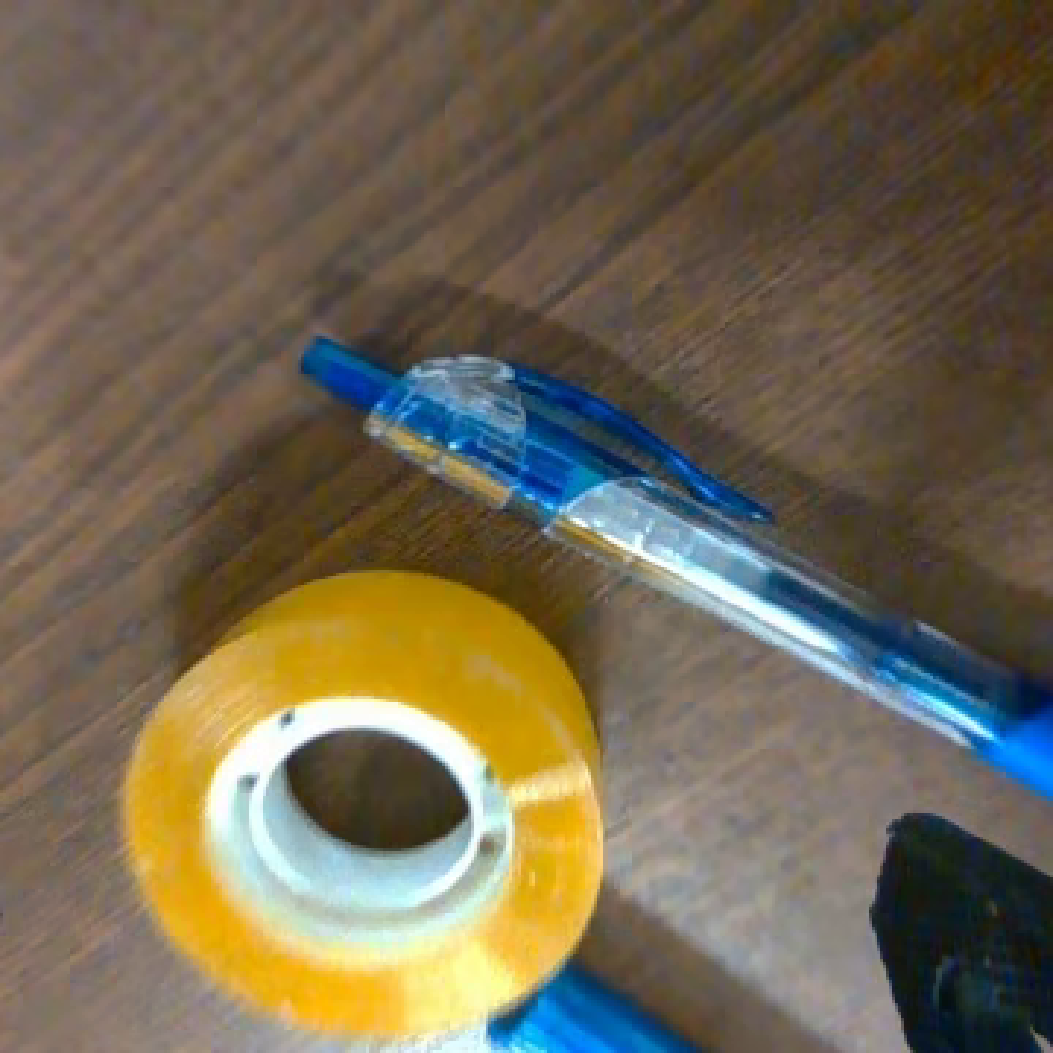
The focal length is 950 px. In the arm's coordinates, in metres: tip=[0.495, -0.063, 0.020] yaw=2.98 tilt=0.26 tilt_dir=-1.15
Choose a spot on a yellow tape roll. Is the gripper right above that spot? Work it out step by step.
Yellow tape roll: pixel (381, 946)
Spot straight below the gripper: (455, 791)
Gap right in the image ~ -0.009 m
Gap up in the image ~ -0.020 m
Image right, in the arm's axes = (cos(yaw), sin(yaw)) = (cos(2.98), sin(2.98)) = (-0.987, 0.161)
Image up, in the arm's axes = (-sin(yaw), cos(yaw)) = (-0.161, -0.987)
Move = gap right * image right + gap up * image up = -0.009 * (-0.987, 0.161) + (-0.020) * (-0.161, -0.987) = (0.012, 0.018) m
New position = tip + move = (0.495, -0.063) + (0.012, 0.018) = (0.507, -0.045) m
Length of the move = sqrt(0.012**2 + 0.018**2) = 0.022 m
Lined up (within 0.02 m)? 0.022 >= 0.02, so no
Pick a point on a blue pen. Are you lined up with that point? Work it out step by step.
Blue pen: pixel (487, 422)
Spot straight below the gripper: (455, 791)
Gap right in the image ~ 0.001 m
Gap up in the image ~ 0.042 m
Image right, in the arm's axes = (cos(yaw), sin(yaw)) = (cos(2.98), sin(2.98)) = (-0.987, 0.161)
Image up, in the arm's axes = (-sin(yaw), cos(yaw)) = (-0.161, -0.987)
Move = gap right * image right + gap up * image up = 0.001 * (-0.987, 0.161) + 0.042 * (-0.161, -0.987) = (-0.008, -0.041) m
New position = tip + move = (0.495, -0.063) + (-0.008, -0.041) = (0.487, -0.104) m
Length of the move = sqrt((-0.008)**2 + (-0.041)**2) = 0.042 m
Lined up (within 0.02 m)? 0.042 >= 0.02, so no
